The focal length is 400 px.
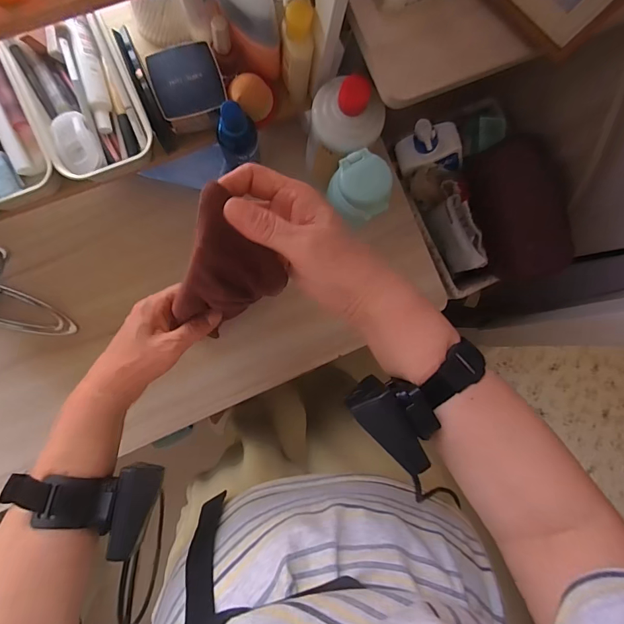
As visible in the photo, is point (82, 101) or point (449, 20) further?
point (82, 101)

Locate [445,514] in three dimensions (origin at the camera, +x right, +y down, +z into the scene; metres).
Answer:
(0.136, 0.206, 0.411)

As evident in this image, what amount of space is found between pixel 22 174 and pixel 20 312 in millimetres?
198

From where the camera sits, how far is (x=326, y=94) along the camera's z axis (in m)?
0.421

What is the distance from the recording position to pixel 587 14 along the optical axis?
347 millimetres

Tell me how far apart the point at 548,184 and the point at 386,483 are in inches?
18.94

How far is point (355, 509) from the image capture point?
35.7 cm

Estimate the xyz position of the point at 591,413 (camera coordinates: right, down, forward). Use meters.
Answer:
(0.611, 0.222, 0.884)

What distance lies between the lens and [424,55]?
1.202ft

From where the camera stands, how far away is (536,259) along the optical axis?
0.609m

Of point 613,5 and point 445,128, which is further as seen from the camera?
point 445,128

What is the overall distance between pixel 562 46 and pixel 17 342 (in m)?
0.699

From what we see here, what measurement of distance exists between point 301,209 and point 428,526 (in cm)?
31.3

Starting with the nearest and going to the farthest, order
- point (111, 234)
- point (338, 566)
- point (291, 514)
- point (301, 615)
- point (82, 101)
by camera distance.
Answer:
point (301, 615)
point (338, 566)
point (291, 514)
point (82, 101)
point (111, 234)

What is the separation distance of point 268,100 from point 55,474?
41.0 centimetres

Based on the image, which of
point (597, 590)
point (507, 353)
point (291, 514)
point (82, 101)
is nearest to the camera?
point (597, 590)

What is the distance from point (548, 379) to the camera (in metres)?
0.871

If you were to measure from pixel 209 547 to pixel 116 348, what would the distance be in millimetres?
200

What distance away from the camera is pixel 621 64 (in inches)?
18.48

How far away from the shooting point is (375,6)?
1.177ft

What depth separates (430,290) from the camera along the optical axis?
22.77 inches

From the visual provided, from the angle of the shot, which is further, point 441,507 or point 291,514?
point 441,507

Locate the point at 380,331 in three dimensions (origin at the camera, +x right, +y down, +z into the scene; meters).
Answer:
(0.048, 0.014, 0.284)
